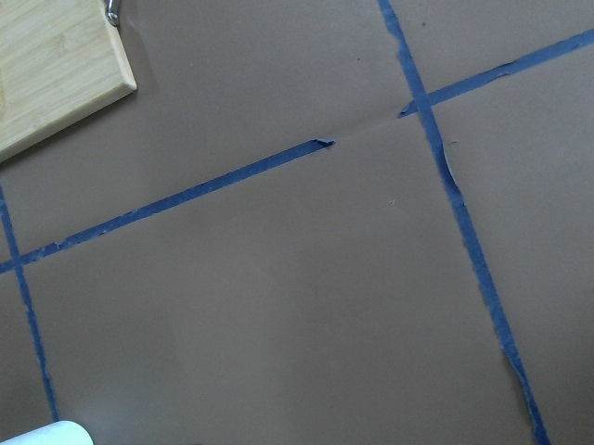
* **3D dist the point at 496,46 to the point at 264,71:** 181 millimeters.
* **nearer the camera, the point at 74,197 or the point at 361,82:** The point at 361,82.
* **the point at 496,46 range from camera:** 320 millimeters.
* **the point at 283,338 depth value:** 351 millimeters.
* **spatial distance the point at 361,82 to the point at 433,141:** 74 millimeters.
